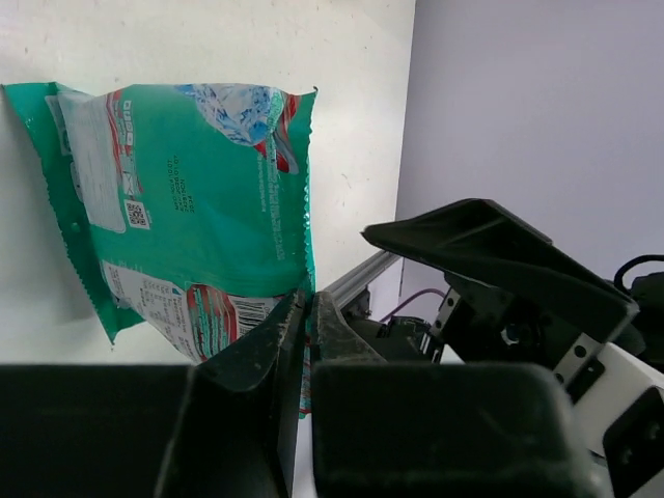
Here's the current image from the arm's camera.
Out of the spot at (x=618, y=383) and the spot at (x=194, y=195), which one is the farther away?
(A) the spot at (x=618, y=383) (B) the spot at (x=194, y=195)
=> A
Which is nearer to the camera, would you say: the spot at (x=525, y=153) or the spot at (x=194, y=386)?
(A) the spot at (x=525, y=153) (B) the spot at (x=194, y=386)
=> B
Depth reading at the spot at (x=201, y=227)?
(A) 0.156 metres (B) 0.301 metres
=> A
